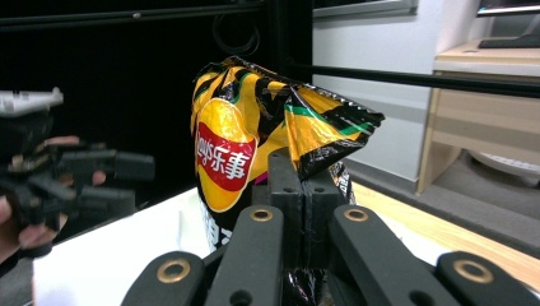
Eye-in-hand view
From the look of it, the point at column 112, row 96 is 116 centimeters from the camera.
Straight-line distance, the point at column 381, row 171 to the crisp bag at column 255, row 147: 167 centimeters.
From where the picture was taken, the crisp bag at column 255, row 147 is about 13 centimeters away.
The distance between the camera and the point at column 381, row 171 comes out to 165 centimeters.
The point at column 63, row 189 is at a depth of 22 centimeters.
